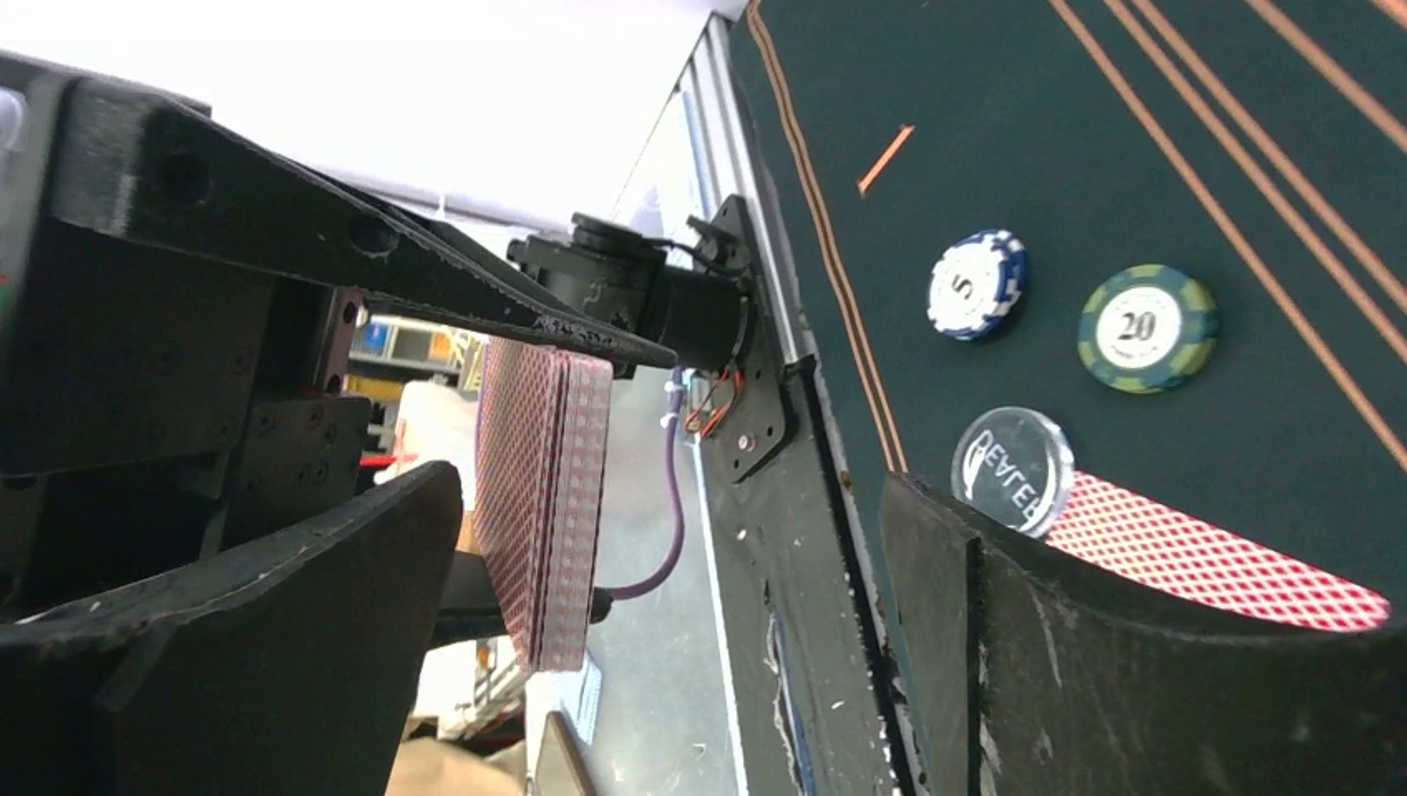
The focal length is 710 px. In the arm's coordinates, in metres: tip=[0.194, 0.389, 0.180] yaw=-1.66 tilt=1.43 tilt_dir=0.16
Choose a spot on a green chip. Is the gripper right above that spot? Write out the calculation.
Green chip: at (1150, 322)
Where the gripper would land: (667, 480)
Gap right in the picture ≈ 0.026 m
Gap up in the picture ≈ 0.065 m
Picture right, in the arm's axes = (cos(yaw), sin(yaw)) = (cos(-1.66), sin(-1.66)) = (-0.089, -0.996)
Picture up, in the arm's axes = (-sin(yaw), cos(yaw)) = (0.996, -0.089)
Move = gap right * picture right + gap up * picture up = 0.026 * (-0.089, -0.996) + 0.065 * (0.996, -0.089) = (0.062, -0.032) m
New position = tip + move = (0.194, 0.389) + (0.062, -0.032) = (0.256, 0.357) m
Distance to move = sqrt(0.062^2 + (-0.032)^2) = 0.070 m
Lined up (within 0.02 m)? 0.070 >= 0.02, so no
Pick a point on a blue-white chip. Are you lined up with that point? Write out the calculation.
Blue-white chip: at (984, 269)
Where the gripper would land: (667, 480)
Gap right in the picture ≈ -0.024 m (as if seen from straight overhead; perspective puts the point's pixel right of the landing spot)
Gap up in the picture ≈ 0.110 m
Picture right, in the arm's axes = (cos(yaw), sin(yaw)) = (cos(-1.66), sin(-1.66)) = (-0.089, -0.996)
Picture up, in the arm's axes = (-sin(yaw), cos(yaw)) = (0.996, -0.089)
Move = gap right * picture right + gap up * picture up = -0.024 * (-0.089, -0.996) + 0.110 * (0.996, -0.089) = (0.112, 0.014) m
New position = tip + move = (0.194, 0.389) + (0.112, 0.014) = (0.306, 0.403) m
Distance to move = sqrt(0.112^2 + 0.014^2) = 0.113 m
Lined up (within 0.02 m)? 0.113 >= 0.02, so no
